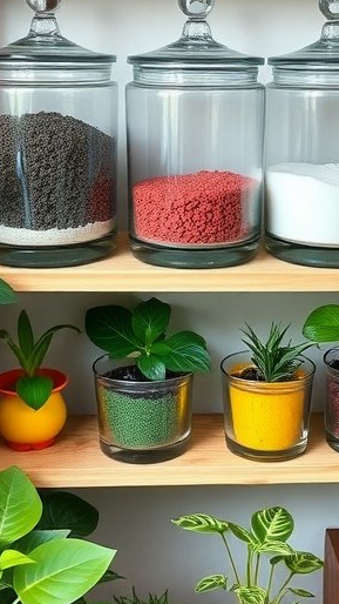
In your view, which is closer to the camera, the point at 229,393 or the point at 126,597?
the point at 229,393

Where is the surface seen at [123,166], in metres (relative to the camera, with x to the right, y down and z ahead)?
(-0.07, -0.20, 1.39)

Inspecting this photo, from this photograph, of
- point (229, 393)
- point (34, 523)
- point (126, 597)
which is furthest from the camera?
point (126, 597)

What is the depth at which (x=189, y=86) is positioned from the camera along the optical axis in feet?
4.07

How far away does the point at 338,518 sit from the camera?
1549 millimetres

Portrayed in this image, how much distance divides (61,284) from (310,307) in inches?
18.0

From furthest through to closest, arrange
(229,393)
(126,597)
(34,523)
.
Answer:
(126,597) → (229,393) → (34,523)

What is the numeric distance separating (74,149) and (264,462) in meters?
0.50

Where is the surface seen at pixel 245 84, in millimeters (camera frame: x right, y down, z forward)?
(103, -294, 1246)

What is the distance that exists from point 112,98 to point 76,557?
620 mm

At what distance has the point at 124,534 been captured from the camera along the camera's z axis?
153 centimetres

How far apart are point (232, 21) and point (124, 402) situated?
22.8 inches

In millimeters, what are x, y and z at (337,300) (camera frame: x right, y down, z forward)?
(264, -3, 1450)

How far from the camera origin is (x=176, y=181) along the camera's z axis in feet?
4.00

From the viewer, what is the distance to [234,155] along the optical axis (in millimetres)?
1274

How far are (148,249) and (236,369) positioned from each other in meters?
0.24

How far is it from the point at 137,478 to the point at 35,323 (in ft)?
1.04

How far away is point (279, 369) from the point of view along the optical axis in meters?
1.29

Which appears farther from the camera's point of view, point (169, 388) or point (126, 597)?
point (126, 597)

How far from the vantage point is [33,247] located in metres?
1.20

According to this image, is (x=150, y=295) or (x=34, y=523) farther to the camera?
(x=150, y=295)

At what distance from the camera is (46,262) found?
3.94 ft

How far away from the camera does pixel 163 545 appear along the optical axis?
5.07 feet
